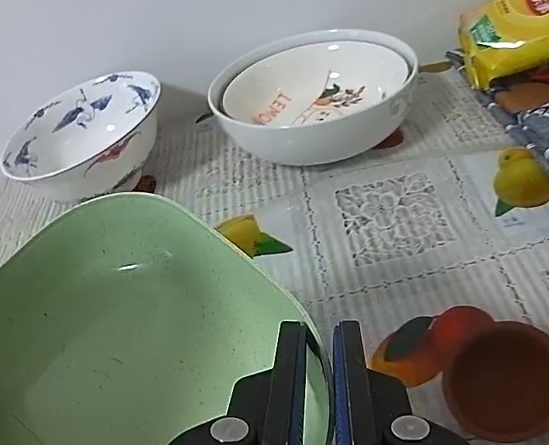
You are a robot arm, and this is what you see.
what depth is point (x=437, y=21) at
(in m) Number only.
0.501
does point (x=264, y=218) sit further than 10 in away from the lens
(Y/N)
Y.
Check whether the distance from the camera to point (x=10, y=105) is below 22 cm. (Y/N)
N.
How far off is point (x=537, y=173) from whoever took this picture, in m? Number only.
0.352
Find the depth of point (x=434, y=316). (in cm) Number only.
29.0
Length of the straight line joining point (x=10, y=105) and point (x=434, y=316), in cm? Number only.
53.0
